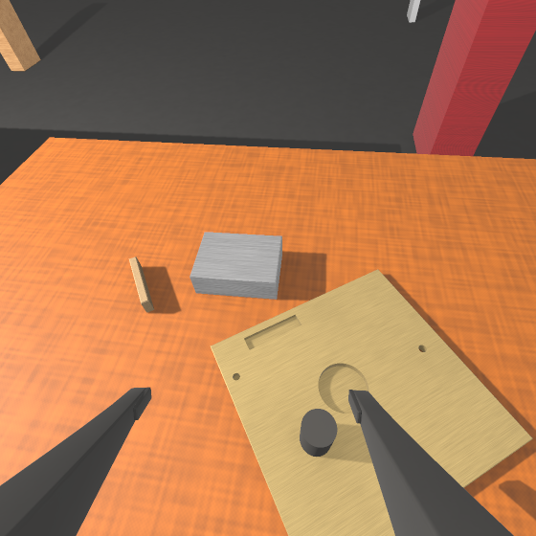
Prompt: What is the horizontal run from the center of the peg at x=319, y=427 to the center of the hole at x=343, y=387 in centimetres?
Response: 4.2

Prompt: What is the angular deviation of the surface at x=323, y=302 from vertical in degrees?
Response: 90

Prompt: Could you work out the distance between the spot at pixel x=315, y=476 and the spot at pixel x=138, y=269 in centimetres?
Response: 22.7

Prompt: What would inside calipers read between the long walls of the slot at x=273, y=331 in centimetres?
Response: 1.2

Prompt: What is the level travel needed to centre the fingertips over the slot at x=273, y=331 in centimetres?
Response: 8.4

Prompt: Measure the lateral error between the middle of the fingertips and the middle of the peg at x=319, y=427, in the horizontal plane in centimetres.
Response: 3.6

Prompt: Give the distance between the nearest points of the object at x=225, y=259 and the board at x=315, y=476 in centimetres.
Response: 1.9

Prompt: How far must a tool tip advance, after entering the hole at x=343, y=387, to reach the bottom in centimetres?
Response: 0.6

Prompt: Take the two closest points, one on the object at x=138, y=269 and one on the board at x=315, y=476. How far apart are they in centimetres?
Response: 7.0

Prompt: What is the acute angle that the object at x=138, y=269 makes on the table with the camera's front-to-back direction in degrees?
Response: 22

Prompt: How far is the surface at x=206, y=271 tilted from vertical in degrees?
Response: 90

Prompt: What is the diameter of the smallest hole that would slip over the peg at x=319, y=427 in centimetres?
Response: 2.2

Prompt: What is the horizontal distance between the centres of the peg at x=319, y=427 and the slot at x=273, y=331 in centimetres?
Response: 8.6

